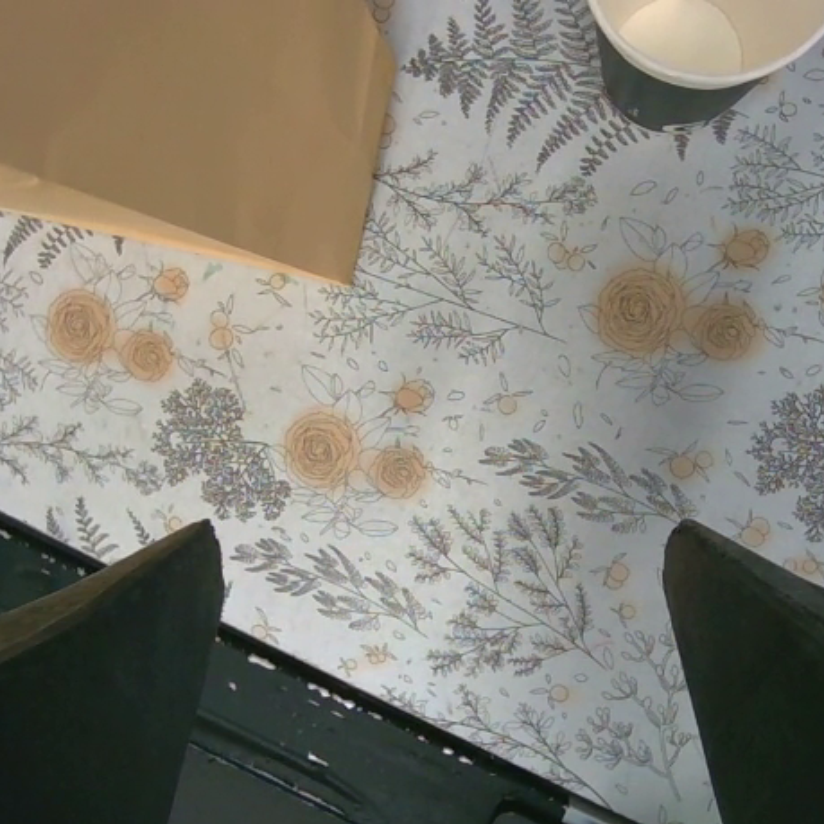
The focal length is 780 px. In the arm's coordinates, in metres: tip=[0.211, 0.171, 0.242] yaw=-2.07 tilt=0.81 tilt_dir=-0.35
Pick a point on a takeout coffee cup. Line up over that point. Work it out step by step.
Takeout coffee cup: pixel (720, 36)
Spot straight below the gripper: (519, 440)
Offset right in the picture ~ 0.092 m
Offset up in the picture ~ 0.187 m
Picture right, in the arm's axes = (cos(yaw), sin(yaw)) = (cos(-2.07), sin(-2.07)) = (-0.479, -0.878)
Picture up, in the arm's axes = (-sin(yaw), cos(yaw)) = (0.878, -0.479)
Move = offset right * picture right + offset up * picture up = 0.092 * (-0.479, -0.878) + 0.187 * (0.878, -0.479) = (0.120, -0.170) m
Goal = tip + move = (0.211, 0.171) + (0.120, -0.170) = (0.331, 0.001) m
Distance to move = sqrt(0.120**2 + (-0.170)**2) = 0.208 m
Already lined up (within 0.02 m)? 0.208 >= 0.02, so no
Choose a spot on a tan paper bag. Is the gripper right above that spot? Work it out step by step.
Tan paper bag: pixel (160, 121)
Spot straight below the gripper: (519, 440)
Offset right in the picture ~ -0.077 m
Offset up in the picture ~ 0.095 m
Picture right, in the arm's axes = (cos(yaw), sin(yaw)) = (cos(-2.07), sin(-2.07)) = (-0.479, -0.878)
Picture up, in the arm's axes = (-sin(yaw), cos(yaw)) = (0.878, -0.479)
Move = offset right * picture right + offset up * picture up = -0.077 * (-0.479, -0.878) + 0.095 * (0.878, -0.479) = (0.120, 0.022) m
Goal = tip + move = (0.211, 0.171) + (0.120, 0.022) = (0.331, 0.193) m
Distance to move = sqrt(0.120**2 + 0.022**2) = 0.122 m
Lined up (within 0.02 m)? 0.122 >= 0.02, so no
